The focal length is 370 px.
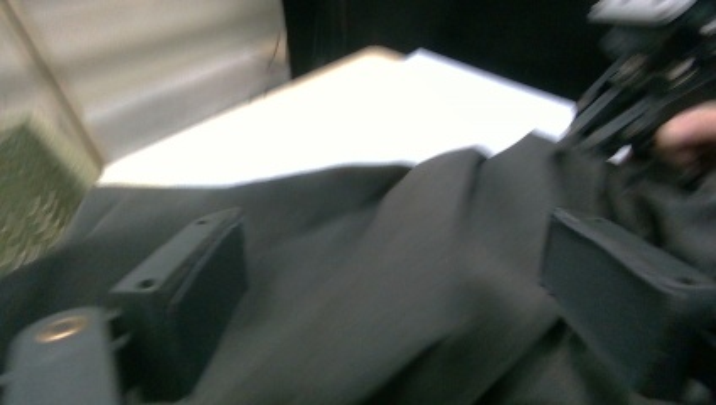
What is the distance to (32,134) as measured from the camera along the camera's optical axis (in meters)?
0.264

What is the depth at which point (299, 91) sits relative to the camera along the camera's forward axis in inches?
21.19

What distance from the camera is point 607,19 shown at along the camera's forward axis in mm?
256

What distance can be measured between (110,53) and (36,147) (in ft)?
4.038

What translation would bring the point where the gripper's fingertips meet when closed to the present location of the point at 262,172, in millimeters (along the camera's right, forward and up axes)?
(-114, 291, 38)

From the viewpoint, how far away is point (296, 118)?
0.485m

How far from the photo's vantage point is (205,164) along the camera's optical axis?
1.349 ft

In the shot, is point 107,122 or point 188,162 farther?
point 107,122

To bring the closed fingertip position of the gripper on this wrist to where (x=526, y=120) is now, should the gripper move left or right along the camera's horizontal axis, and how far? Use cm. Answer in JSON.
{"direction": "right", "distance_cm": 22.4}

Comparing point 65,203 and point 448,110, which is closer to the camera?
point 65,203

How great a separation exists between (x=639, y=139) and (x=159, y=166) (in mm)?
450

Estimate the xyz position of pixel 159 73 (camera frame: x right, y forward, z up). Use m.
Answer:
(-0.759, 1.401, 0.496)

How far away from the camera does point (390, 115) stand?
49.7 cm

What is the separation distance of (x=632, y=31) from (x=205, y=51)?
1604mm

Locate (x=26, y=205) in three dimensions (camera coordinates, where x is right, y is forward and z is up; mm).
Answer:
(-258, 283, -3)

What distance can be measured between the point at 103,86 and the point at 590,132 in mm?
1480

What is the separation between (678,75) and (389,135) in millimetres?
281

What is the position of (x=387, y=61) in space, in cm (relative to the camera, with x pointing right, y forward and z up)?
(5.3, 62.4, 24.0)

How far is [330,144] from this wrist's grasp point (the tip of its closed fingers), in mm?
344

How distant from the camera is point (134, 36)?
1.278 m

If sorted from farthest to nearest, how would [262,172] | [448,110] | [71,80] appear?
[71,80] > [448,110] > [262,172]

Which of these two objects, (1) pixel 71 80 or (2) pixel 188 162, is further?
(1) pixel 71 80

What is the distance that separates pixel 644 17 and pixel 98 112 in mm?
1517

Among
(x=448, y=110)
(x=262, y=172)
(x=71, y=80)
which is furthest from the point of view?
(x=71, y=80)

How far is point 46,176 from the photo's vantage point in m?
0.282

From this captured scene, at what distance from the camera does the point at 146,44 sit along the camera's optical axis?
1321 millimetres
